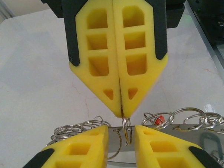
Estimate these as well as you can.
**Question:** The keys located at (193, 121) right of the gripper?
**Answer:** Yep

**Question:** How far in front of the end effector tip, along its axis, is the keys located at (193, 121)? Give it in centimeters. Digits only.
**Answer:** 8.7

